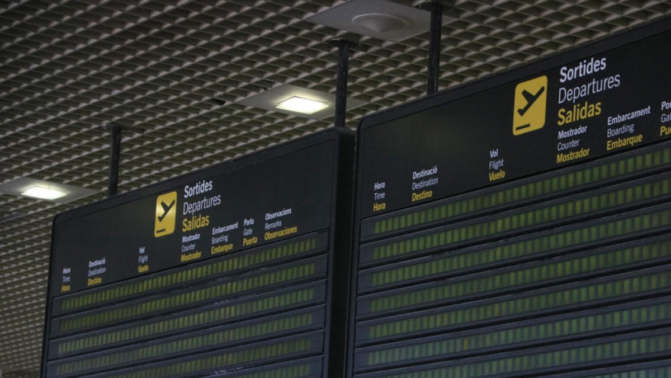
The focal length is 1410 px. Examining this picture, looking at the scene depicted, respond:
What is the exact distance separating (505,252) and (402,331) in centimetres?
75

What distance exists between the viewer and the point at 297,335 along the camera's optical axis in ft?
23.6

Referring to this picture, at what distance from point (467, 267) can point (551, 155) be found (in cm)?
66

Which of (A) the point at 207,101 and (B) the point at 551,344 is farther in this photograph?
(A) the point at 207,101

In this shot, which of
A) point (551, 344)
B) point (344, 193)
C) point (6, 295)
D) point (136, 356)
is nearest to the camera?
point (551, 344)

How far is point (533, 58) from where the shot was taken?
316 inches

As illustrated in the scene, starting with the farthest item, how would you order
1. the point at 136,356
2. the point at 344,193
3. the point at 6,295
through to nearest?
the point at 6,295 > the point at 136,356 > the point at 344,193

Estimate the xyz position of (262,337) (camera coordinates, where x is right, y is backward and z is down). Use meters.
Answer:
(-0.39, -7.48, 0.79)

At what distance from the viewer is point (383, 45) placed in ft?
26.1

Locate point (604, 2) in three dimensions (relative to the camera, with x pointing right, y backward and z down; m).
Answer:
(1.36, -7.13, -0.94)

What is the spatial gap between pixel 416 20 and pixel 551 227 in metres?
1.92

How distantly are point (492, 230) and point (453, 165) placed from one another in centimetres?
39

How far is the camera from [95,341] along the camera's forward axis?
8750mm

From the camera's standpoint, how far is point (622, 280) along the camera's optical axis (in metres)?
5.58

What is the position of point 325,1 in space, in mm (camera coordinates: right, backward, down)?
(-55, -7430, -986)

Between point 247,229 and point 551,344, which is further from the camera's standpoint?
point 247,229

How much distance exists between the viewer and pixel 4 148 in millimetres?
10148

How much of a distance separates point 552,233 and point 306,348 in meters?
1.70

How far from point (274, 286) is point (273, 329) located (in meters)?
0.23

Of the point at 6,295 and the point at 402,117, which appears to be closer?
the point at 402,117

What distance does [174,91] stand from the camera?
896 cm

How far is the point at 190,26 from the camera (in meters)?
7.93

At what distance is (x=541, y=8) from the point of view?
7.34m
